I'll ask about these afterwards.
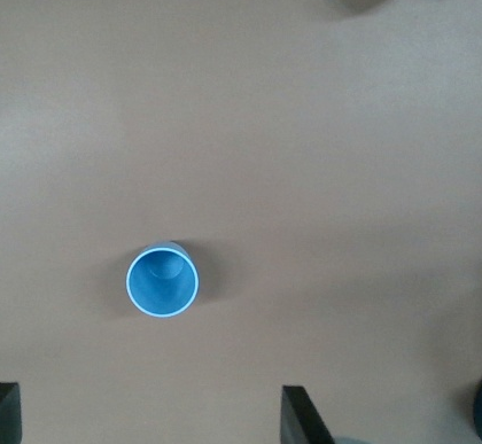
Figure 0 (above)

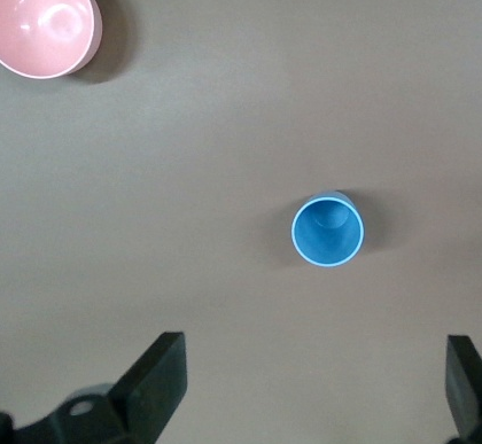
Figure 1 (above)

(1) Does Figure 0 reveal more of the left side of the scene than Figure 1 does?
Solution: No.
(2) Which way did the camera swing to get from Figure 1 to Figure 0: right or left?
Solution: Right.
